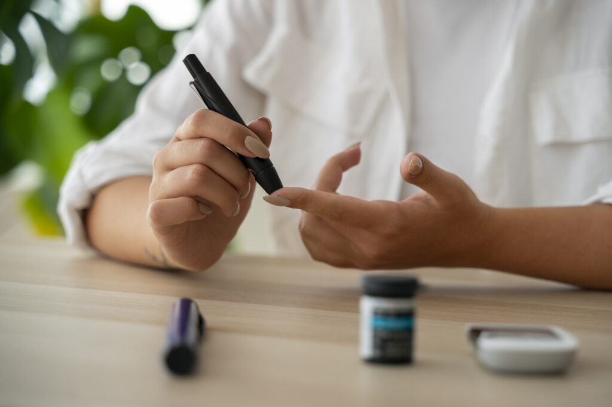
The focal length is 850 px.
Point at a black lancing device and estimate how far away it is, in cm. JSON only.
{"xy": [230, 112], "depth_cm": 63.3}
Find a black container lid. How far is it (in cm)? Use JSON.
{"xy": [389, 285], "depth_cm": 46.7}
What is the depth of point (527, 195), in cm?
93.7
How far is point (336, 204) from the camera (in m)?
0.624
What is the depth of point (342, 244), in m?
0.678
